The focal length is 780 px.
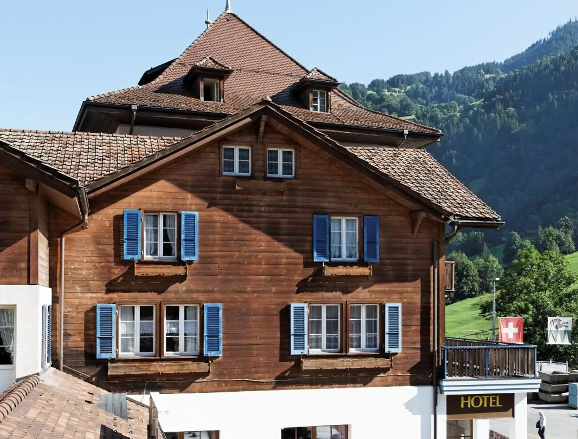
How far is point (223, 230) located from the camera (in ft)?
69.2

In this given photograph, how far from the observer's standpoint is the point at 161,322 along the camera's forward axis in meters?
20.5

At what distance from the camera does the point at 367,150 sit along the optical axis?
81.4ft

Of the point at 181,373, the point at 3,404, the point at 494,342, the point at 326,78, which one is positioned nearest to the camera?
the point at 3,404

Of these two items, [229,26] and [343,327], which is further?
[229,26]

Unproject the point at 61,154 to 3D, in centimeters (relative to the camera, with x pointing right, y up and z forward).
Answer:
(-603, 171, 2105)

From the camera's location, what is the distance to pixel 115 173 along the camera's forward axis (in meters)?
19.6

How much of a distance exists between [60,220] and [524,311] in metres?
52.8

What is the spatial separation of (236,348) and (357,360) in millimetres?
3387

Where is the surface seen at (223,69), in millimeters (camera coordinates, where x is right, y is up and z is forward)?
(-2287, 5234, 27643)

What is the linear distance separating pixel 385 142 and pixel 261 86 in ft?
17.0

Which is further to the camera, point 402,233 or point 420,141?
point 420,141

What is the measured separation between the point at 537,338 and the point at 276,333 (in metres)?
48.7

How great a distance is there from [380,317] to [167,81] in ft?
40.2

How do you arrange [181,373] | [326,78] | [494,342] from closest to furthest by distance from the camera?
[181,373] < [494,342] < [326,78]

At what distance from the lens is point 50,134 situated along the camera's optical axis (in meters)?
22.1

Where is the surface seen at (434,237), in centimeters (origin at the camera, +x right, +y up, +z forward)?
(426, -53, 2266)

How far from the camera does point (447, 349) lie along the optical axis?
870 inches

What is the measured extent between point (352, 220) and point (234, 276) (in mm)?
3783

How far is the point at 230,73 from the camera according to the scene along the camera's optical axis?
28528mm

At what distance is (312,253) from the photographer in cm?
2163

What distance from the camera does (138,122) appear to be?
27.1 m
